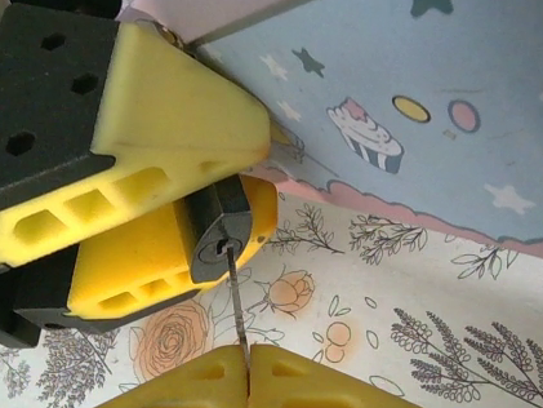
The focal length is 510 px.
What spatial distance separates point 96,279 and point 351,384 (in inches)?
3.10

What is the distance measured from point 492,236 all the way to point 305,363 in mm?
40

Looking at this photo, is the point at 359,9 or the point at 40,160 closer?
the point at 359,9

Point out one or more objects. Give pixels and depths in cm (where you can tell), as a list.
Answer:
- thin key [236,309]
- dark padlock [217,236]: 12.1 cm
- floral table [495,311]: 14.9 cm
- pastel tin [444,66]: 6.7 cm

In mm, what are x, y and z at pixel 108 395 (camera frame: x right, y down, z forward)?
(-69, 82, 214)

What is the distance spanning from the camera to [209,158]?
0.340 ft

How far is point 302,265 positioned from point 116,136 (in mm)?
115

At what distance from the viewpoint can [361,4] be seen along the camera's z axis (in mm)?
67

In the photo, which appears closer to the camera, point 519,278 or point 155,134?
point 155,134

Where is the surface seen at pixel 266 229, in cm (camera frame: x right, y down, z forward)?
(-0.2, 0.7, 14.0)

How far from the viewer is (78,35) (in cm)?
10.5

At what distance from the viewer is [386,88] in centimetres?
7.8

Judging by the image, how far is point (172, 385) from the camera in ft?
0.249

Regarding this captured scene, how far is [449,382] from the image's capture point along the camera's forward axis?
0.146 metres

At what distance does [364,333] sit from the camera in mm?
166

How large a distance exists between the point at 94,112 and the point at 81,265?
5.4 centimetres

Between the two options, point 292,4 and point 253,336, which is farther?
point 253,336

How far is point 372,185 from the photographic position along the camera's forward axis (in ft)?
0.350
